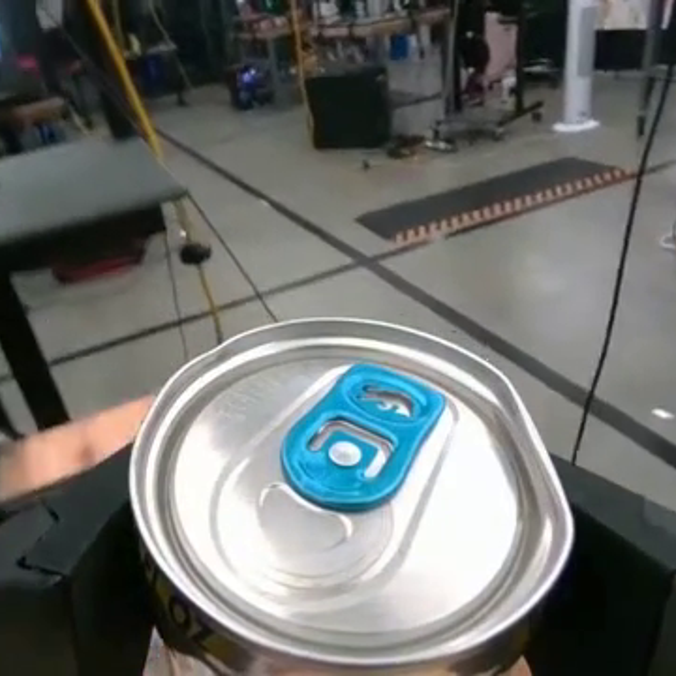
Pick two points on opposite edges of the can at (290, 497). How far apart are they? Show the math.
Physical size ≈ 5.5 cm
Opposite edges: (132, 497), (562, 497)
Apparent size = 562 - 132 = 430 px
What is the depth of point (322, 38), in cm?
477.4
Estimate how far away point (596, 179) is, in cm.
326.5
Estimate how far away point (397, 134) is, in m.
4.433
